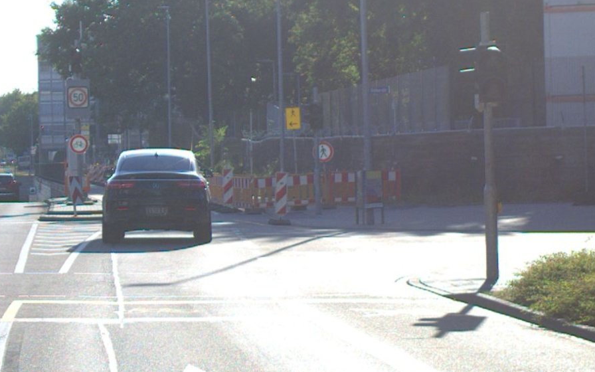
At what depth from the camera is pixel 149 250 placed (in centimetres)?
3742

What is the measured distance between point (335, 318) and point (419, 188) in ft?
144

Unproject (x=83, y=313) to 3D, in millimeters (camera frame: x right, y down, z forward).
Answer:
(-2201, 1297, 23320)

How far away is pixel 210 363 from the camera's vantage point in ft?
57.3

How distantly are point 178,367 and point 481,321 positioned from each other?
598cm

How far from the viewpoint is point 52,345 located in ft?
62.8

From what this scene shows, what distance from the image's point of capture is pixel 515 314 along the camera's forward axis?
2336 cm

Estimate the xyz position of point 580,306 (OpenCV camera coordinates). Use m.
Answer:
(2.63, 1.12, 21.32)

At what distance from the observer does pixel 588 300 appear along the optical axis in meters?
21.2

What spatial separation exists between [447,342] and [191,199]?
21322 millimetres

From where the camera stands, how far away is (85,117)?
71.3 metres

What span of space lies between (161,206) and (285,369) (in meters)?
23.5

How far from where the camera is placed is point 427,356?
18.0m

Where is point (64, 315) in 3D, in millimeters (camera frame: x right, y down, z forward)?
(-2360, 1308, 22952)

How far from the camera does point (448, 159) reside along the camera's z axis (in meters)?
66.5

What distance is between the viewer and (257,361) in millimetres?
17836
